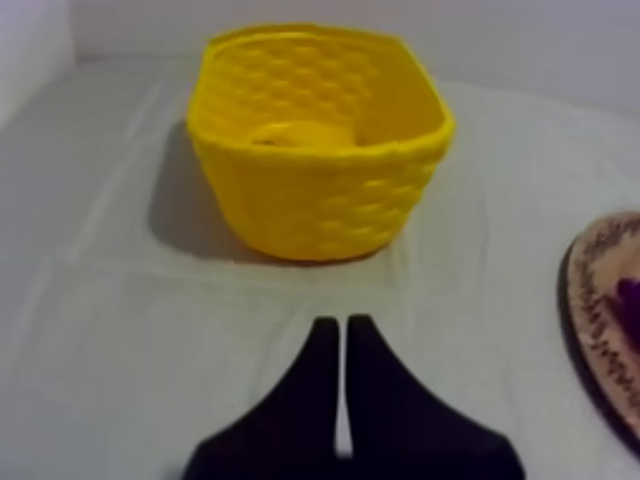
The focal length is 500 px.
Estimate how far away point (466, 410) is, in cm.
30.3
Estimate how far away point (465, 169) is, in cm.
52.0
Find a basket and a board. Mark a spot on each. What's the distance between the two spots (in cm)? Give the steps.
Basket: at (316, 153), depth ≈ 29.6 cm
Board: at (622, 319), depth ≈ 35.9 cm
Offset across the image ≈ 27.8 cm
Depth offset = 35.9 − 29.6 = 6.3 cm
Total distance = √(offset across the image² + depth offset²) = √(27.8² + 6.3²) = 28.5 cm
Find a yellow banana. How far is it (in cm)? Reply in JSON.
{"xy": [295, 133], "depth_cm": 51.2}
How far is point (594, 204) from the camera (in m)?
0.494
